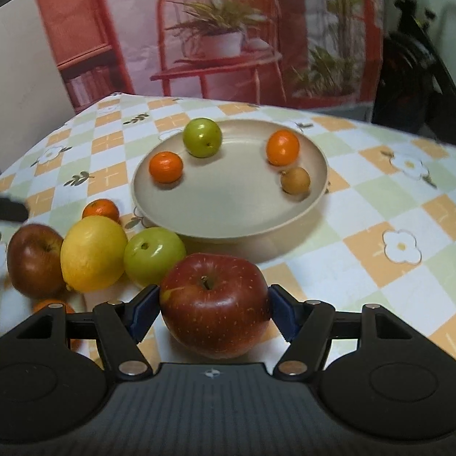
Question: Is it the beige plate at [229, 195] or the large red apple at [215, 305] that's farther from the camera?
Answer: The beige plate.

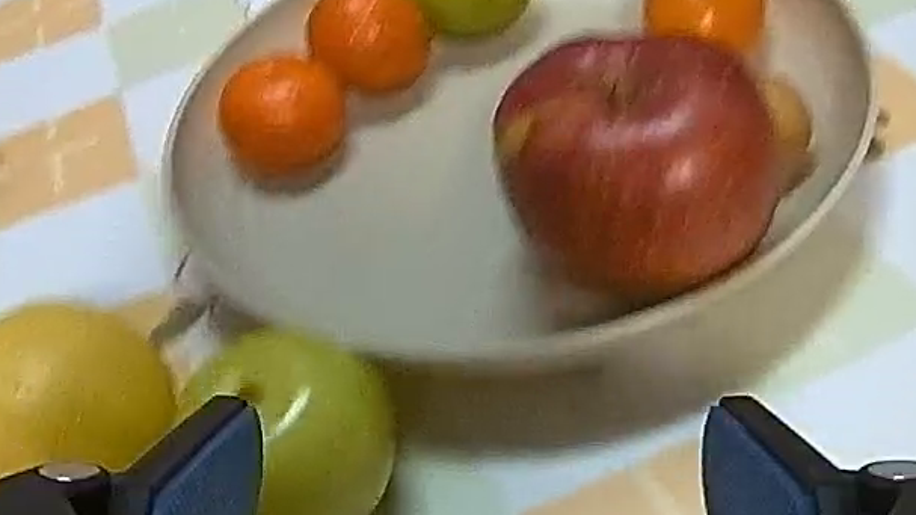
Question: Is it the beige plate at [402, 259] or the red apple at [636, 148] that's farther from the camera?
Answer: The beige plate.

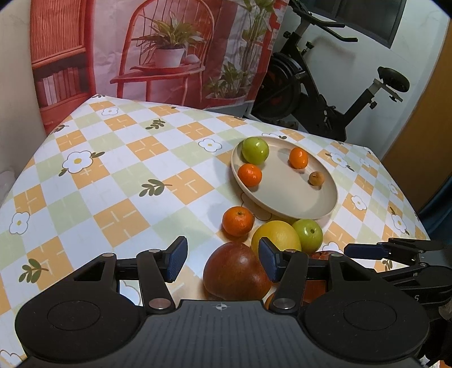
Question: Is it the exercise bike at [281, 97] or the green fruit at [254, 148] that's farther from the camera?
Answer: The exercise bike.

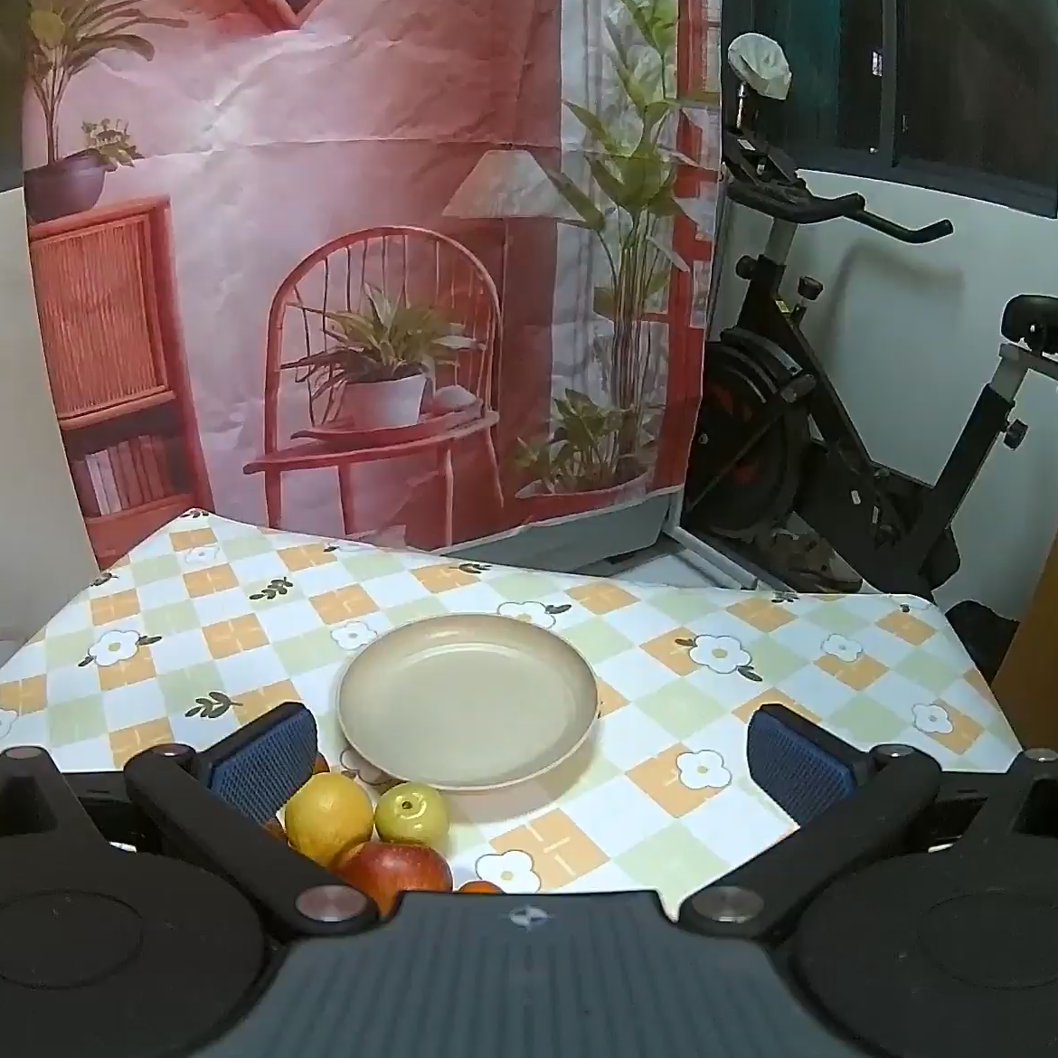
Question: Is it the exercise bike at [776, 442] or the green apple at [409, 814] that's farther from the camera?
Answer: The exercise bike.

